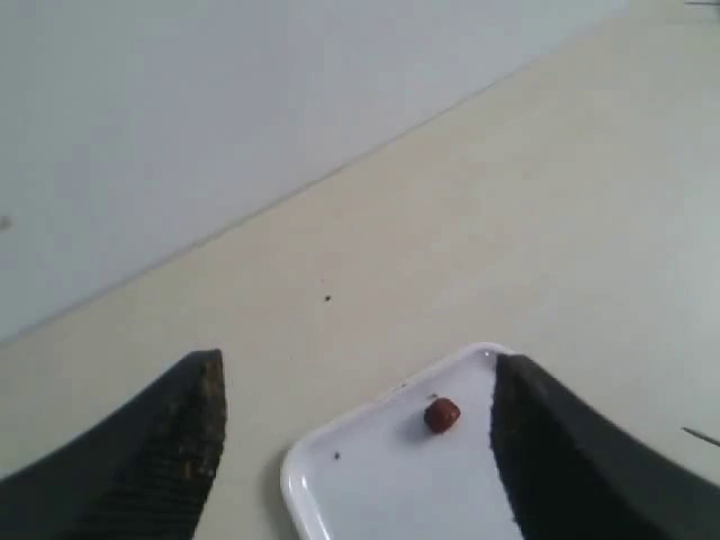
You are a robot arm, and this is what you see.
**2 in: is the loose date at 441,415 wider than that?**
No

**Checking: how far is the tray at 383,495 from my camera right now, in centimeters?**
It's 37.0 cm away.

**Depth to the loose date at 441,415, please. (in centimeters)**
Its depth is about 37.8 cm.

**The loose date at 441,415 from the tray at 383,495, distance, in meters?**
I'd say 0.065 m.

